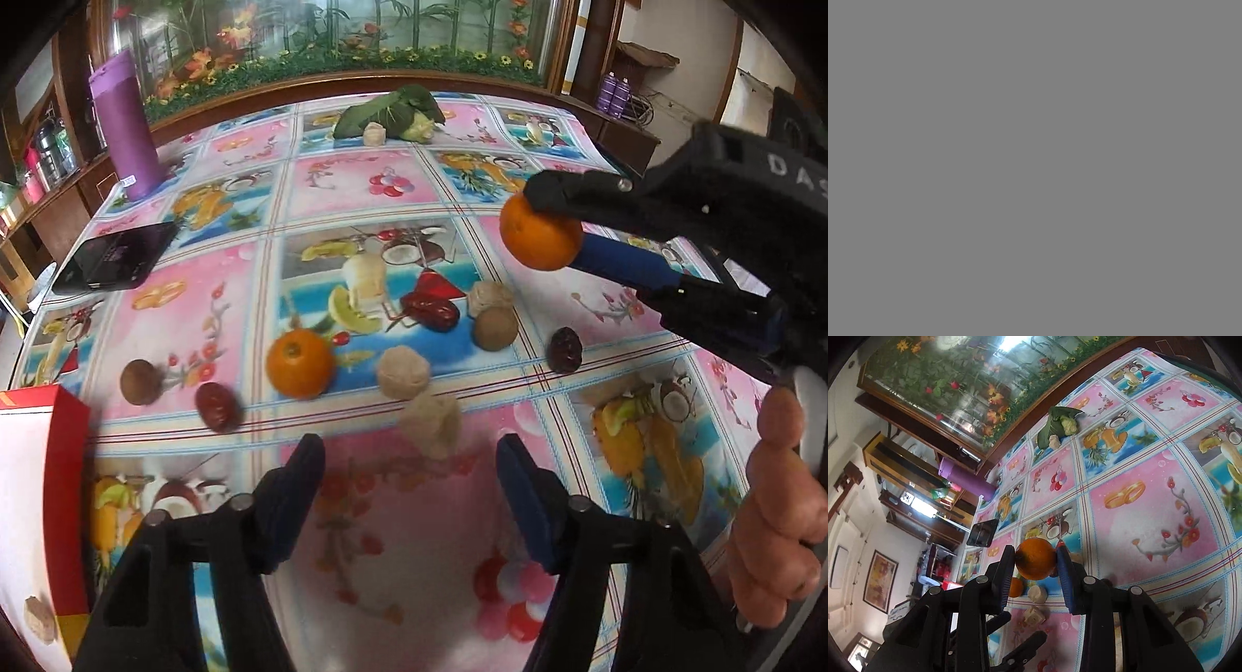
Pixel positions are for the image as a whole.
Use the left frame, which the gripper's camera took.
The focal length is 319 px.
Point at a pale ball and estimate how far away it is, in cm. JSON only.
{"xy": [403, 372], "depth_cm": 14.0}
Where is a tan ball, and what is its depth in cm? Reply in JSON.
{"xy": [495, 328], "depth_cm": 15.3}
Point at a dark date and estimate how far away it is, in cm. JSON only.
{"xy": [565, 350], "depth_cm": 15.1}
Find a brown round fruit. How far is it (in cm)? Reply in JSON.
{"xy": [138, 382], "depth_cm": 12.4}
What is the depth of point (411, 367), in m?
0.14
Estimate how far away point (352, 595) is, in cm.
9.9
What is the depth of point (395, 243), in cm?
20.5
